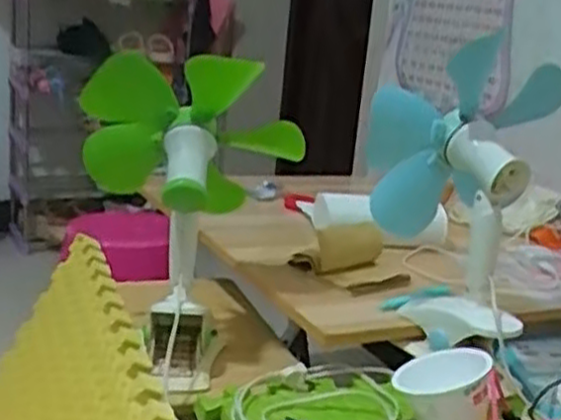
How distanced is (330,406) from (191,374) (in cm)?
16.5

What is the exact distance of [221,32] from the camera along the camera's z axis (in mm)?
2462

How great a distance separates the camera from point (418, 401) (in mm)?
708

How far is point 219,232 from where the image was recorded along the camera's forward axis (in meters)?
1.17

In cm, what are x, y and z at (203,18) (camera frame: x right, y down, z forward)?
(-23.4, -58.4, 238.0)

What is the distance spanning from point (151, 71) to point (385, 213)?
300 mm

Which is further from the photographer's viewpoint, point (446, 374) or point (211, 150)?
point (211, 150)

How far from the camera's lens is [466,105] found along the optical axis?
0.81 metres

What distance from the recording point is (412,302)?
87.4 centimetres

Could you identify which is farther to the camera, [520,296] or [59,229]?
[59,229]

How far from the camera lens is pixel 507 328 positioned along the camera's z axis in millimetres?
774

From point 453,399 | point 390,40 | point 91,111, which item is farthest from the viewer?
point 390,40

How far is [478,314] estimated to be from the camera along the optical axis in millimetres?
798

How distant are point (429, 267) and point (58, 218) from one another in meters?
1.50

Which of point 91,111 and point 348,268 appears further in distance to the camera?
point 348,268

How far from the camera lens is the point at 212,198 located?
883 millimetres

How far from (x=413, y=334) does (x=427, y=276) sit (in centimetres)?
27.0

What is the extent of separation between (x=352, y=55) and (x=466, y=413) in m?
2.33

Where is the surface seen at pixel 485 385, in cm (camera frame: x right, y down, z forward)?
(18.5, 15.9, 70.0)

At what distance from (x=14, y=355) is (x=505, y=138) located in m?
0.83

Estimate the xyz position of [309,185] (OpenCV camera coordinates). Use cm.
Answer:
(5.7, -4.9, 154.3)

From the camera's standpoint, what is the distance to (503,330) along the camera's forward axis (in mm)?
769

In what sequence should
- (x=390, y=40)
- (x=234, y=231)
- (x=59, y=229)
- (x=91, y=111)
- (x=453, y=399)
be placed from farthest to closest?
1. (x=59, y=229)
2. (x=390, y=40)
3. (x=234, y=231)
4. (x=91, y=111)
5. (x=453, y=399)
